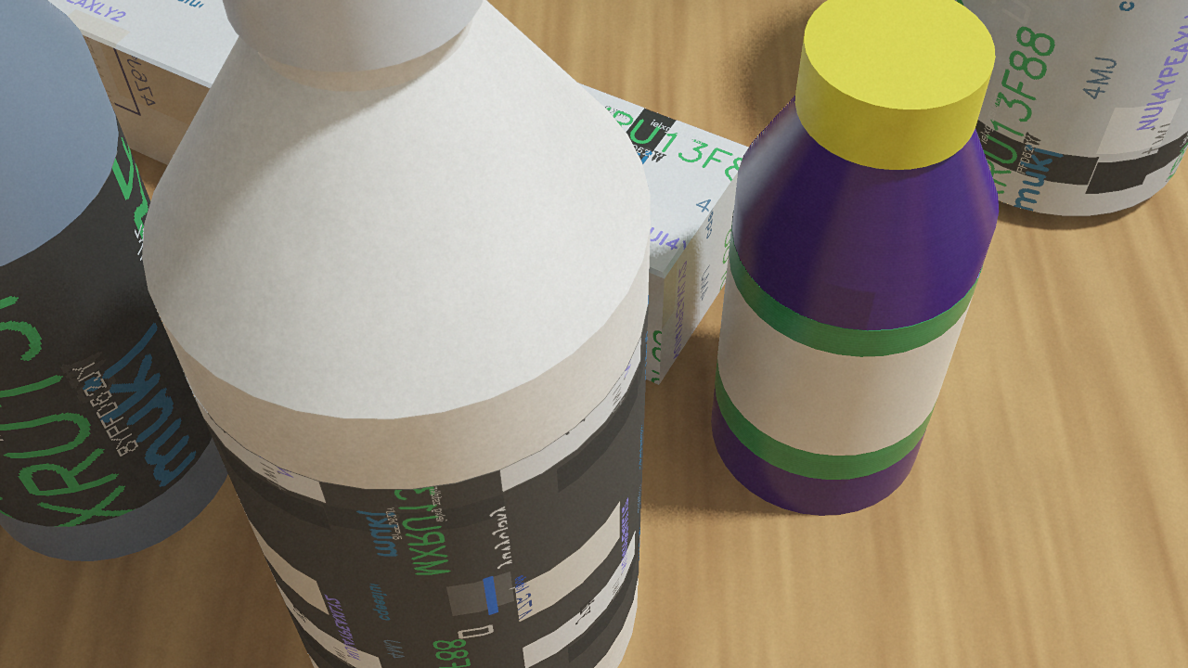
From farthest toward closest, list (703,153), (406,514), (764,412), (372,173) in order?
(703,153) > (764,412) > (406,514) > (372,173)

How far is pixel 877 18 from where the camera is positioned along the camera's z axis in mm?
215

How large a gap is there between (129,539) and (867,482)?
6.05 inches

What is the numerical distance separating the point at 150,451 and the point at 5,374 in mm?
40

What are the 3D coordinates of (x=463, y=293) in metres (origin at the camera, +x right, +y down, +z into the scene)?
(-0.015, -0.005, 0.157)

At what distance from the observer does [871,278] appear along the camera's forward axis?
0.222 meters

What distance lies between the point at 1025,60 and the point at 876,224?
0.342ft

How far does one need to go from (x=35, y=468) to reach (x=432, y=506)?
0.360 ft

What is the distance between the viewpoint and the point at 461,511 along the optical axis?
18.0cm

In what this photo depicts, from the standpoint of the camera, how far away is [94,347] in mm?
233

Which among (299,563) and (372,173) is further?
(299,563)

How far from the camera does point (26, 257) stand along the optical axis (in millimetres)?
211

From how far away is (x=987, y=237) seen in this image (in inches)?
9.01

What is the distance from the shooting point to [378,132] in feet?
0.489

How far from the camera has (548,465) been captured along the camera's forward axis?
0.181 metres

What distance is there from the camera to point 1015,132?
313 mm

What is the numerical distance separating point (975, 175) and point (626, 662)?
0.116m

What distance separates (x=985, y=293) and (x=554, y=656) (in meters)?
0.151

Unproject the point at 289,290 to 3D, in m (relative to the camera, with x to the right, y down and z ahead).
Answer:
(-0.036, -0.005, 0.157)

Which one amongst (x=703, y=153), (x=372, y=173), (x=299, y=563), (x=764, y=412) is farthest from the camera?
(x=703, y=153)

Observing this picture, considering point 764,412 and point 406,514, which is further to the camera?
point 764,412

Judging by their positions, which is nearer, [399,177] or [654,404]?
[399,177]

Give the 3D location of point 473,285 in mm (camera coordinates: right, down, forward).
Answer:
(-14, -6, 158)
